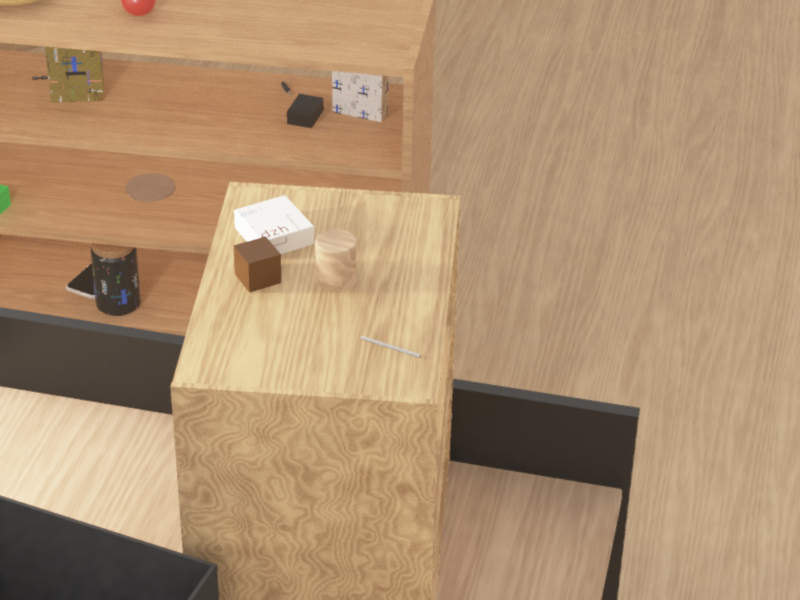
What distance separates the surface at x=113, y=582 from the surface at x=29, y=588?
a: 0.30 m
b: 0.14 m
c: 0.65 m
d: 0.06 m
b
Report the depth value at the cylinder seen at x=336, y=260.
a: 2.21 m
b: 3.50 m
a
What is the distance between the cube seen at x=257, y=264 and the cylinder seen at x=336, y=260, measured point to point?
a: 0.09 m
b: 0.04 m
a
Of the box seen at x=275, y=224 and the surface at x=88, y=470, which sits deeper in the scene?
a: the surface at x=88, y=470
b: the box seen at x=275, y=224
a
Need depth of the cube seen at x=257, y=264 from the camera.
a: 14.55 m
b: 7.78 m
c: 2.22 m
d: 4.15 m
c
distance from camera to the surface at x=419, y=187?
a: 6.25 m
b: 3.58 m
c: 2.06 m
b
